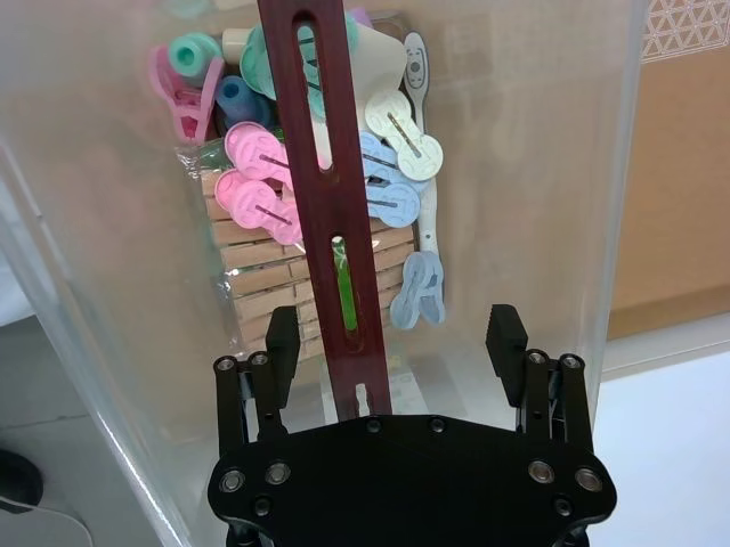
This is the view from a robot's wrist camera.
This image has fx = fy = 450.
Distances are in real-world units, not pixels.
distance between the spot at pixel column 413, row 500 and the spot at pixel column 484, row 135: 9.8 inches.
the spot at pixel column 484, row 135 observed depth: 11.6 inches.
depth of the spot at pixel column 62, row 169: 10.5 inches.
the spot at pixel column 82, row 525-the spot at pixel column 562, row 474 closer to camera: The spot at pixel column 562, row 474.
sensor-to-spot at pixel column 413, row 500 distance: 4.0 inches.
lens-to-spot at pixel column 625, row 71 distance: 11.4 inches.
measured distance the spot at pixel column 625, row 71 to the spot at pixel column 329, row 468: 12.2 inches.
